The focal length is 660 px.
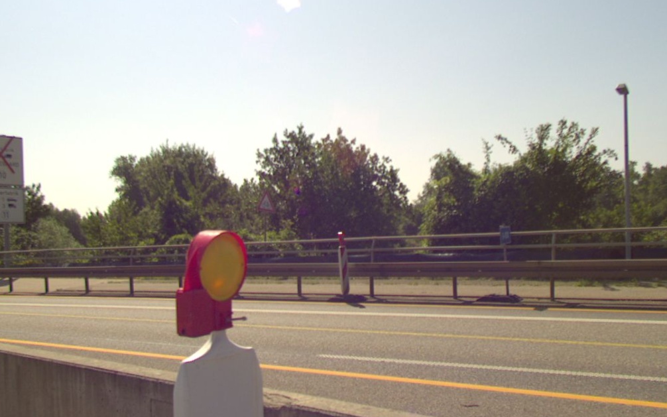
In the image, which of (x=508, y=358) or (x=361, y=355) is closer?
(x=508, y=358)

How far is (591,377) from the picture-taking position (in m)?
6.69

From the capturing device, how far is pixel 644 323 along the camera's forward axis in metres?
10.5

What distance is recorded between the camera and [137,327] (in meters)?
12.9

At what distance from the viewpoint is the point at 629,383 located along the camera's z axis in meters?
6.43

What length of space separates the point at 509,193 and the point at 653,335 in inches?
364

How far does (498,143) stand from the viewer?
18.0 meters

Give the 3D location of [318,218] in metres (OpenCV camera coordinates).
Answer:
(-0.69, 0.44, 29.46)

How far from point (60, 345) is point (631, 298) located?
10.8m

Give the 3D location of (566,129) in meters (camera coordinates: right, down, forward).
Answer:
(5.71, -1.87, 16.67)

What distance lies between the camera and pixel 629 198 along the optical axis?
1602cm

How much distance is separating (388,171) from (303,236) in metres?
5.10

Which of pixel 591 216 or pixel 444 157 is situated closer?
pixel 591 216

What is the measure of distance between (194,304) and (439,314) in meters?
7.23

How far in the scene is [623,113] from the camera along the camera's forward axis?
53.3 ft

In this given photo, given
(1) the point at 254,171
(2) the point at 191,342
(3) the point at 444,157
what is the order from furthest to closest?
(1) the point at 254,171 > (3) the point at 444,157 > (2) the point at 191,342

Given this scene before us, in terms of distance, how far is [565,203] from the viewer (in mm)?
17334

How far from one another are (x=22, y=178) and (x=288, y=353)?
2543 cm

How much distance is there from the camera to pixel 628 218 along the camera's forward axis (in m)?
16.0

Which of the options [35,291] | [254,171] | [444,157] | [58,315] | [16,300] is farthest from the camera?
[254,171]

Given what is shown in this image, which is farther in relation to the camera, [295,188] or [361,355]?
[295,188]

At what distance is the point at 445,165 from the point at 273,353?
462 inches

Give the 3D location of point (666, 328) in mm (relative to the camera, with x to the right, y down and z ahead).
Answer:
(4947, 1745, 9956)
